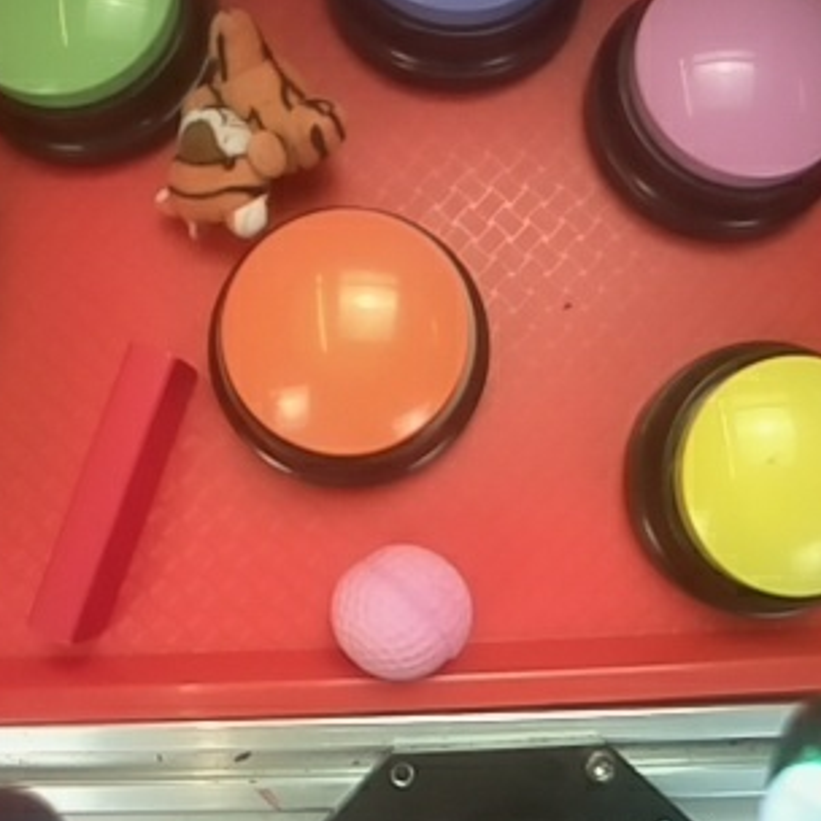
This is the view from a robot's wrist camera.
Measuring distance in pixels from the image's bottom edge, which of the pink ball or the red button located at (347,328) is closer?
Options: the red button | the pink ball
the pink ball

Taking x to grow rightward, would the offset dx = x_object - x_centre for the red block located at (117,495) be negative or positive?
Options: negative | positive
negative

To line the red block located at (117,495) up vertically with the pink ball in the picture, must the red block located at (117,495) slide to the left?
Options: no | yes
no

